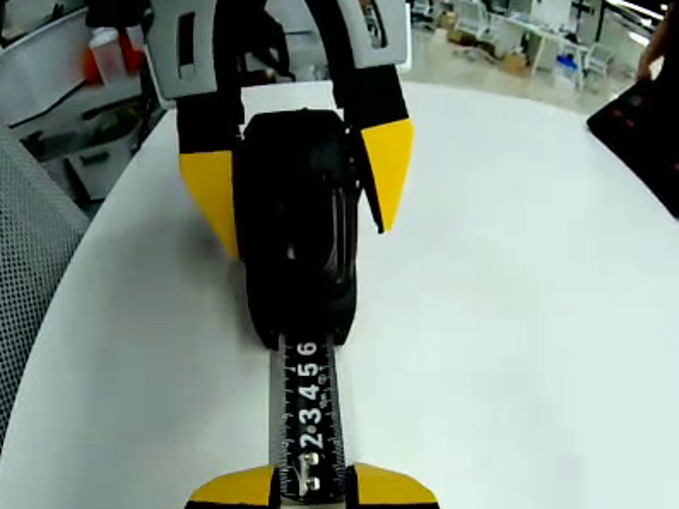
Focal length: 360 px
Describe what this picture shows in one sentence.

A gripper with yellow-tipped fingers holds a black tape measure over a white table while another pair of yellow tips at the bottom grips the end of its pulled-out tape, with an office in the background.

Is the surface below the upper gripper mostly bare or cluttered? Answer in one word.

Bare

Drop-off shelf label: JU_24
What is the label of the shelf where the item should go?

JU_24

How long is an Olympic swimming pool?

50 metres

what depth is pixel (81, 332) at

about 15.9 cm

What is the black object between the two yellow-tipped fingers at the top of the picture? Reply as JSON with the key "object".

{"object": "tape measure"}

